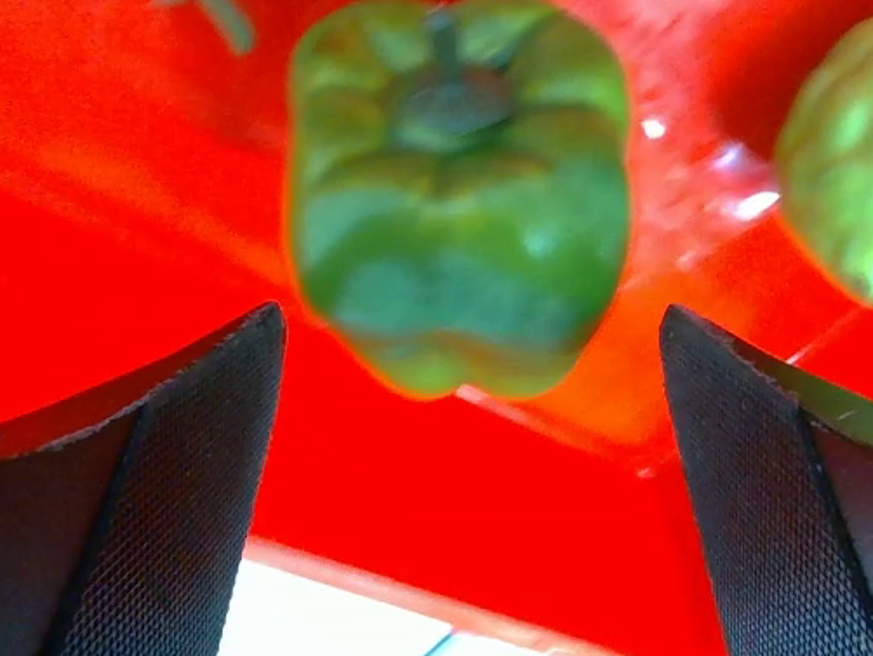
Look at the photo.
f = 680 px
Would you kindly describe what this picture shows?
A green bell pepper sits on a glossy red surface between two dark, textured gripper jaws, with another green item partly visible at the right edge.

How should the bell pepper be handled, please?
Gently, to avoid bruising it.

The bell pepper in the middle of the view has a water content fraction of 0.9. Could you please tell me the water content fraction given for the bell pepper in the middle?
The bell pepper's water content fraction is 0.9.

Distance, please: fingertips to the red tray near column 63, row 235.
I estimate 11.9 centimeters.

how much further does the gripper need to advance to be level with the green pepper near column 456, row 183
0.9 centimeters along the approach axis.

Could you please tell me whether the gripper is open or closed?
The gripper is open, with its two jaws held apart.

